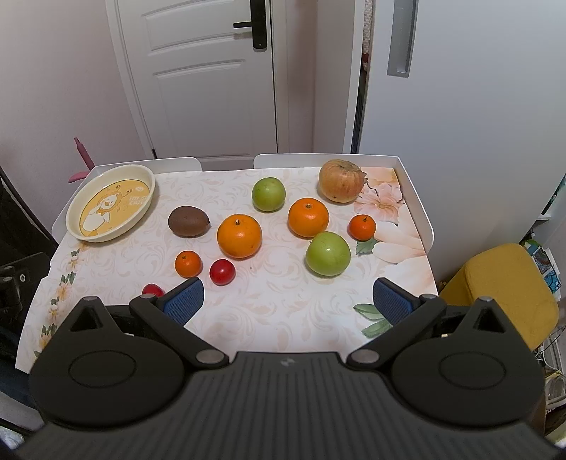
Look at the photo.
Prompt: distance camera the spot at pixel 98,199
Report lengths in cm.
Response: 44.4 cm

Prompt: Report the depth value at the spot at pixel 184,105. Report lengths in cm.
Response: 123.2 cm

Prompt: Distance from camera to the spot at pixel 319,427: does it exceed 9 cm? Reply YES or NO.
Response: NO

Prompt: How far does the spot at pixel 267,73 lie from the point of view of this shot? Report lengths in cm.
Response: 112.4 cm

